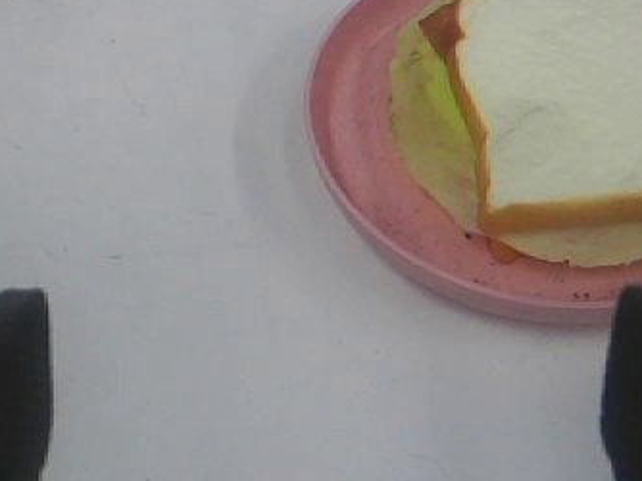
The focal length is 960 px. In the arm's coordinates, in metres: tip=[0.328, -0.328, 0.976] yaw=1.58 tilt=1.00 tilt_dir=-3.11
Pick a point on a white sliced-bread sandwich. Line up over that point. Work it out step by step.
White sliced-bread sandwich: pixel (596, 126)
Spot straight below the gripper: below the image
Offset right in the image ≈ 0.110 m
Offset up in the image ≈ 0.184 m
Image right, in the arm's axes = (cos(yaw), sin(yaw)) = (cos(1.58), sin(1.58)) = (-0.009, 1.000)
Image up, in the arm's axes = (-sin(yaw), cos(yaw)) = (-1.000, -0.009)
Move = offset right · image right + offset up · image up = 0.110 · (-0.009, 1.000) + 0.184 · (-1.000, -0.009) = (-0.185, 0.108) m
New position = tip + move = (0.328, -0.328) + (-0.185, 0.108) = (0.143, -0.220) m
Distance to move = √((-0.185)² + 0.108²) = 0.214 m
Lined up before the move (within 0.02 m)? 0.214 ≥ 0.02, so no
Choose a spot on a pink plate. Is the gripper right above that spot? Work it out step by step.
Pink plate: pixel (410, 229)
Spot straight below the gripper: below the image
Offset right in the image ≈ 0.034 m
Offset up in the image ≈ 0.160 m
Image right, in the arm's axes = (cos(yaw), sin(yaw)) = (cos(1.58), sin(1.58)) = (-0.009, 1.000)
Image up, in the arm's axes = (-sin(yaw), cos(yaw)) = (-1.000, -0.009)
Move = offset right · image right + offset up · image up = 0.034 · (-0.009, 1.000) + 0.160 · (-1.000, -0.009) = (-0.160, 0.033) m
New position = tip + move = (0.328, -0.328) + (-0.160, 0.033) = (0.168, -0.295) m
Distance to move = √((-0.160)² + 0.033²) = 0.163 m
Lined up (within 0.02 m)? 0.163 ≥ 0.02, so no
